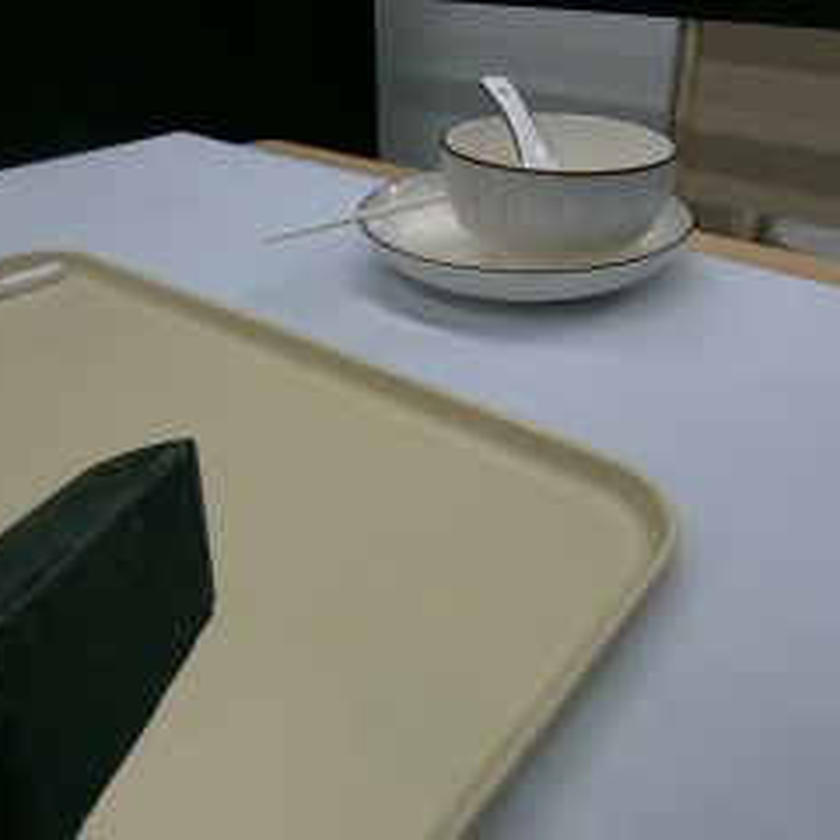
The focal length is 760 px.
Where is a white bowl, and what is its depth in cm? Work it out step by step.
Location: (582, 208)
Edge pixels: (449, 183), (673, 183)
Size in the image = 673 - 449 = 224 px
Real size ~ 10.3 cm
Distance = focal length * real size / size in the image = 760 * 10.3 / 224 = 34.9 cm
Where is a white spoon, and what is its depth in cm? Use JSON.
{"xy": [512, 103], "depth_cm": 40.5}
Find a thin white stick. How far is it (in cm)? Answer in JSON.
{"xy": [43, 274], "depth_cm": 38.8}
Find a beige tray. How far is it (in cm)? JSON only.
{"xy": [446, 547], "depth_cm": 22.8}
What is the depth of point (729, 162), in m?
1.41
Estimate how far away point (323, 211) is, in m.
0.50
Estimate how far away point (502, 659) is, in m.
0.19
